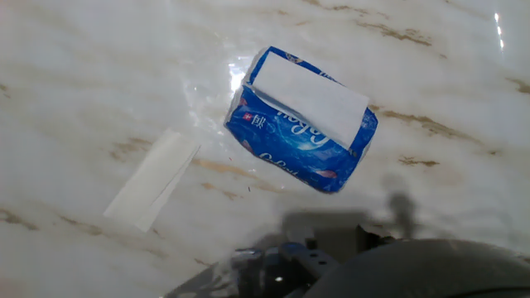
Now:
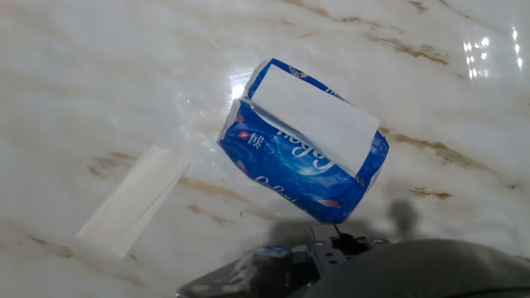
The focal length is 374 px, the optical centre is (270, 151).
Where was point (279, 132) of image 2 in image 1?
[279, 112]
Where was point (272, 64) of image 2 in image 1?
[270, 51]
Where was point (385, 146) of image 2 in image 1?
[374, 121]
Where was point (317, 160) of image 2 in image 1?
[314, 136]
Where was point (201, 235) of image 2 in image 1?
[214, 209]
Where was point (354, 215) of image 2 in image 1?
[348, 184]
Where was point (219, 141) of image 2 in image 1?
[226, 124]
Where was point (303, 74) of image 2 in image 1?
[299, 60]
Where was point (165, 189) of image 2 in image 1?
[179, 169]
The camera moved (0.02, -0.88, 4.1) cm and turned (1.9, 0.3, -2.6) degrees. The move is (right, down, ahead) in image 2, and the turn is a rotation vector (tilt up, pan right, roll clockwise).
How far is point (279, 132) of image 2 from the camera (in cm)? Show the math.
Match in image 1: (279, 112)
Lens distortion: small
Without the rotation = (279, 112) rotated by (-1.9, -0.3, 2.6) degrees = (278, 125)
Shift in y = 125 - 132 = -7 px, too small to triangulate
Estimated depth ≈ 34.4 cm
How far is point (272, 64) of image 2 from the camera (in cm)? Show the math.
Match in image 1: (270, 51)
Lens distortion: small
Without the rotation = (270, 51) rotated by (-1.9, -0.3, 2.6) degrees = (272, 64)
Shift in x = 272 - 272 = 0 px, too small to triangulate
Estimated depth ≈ 34.6 cm
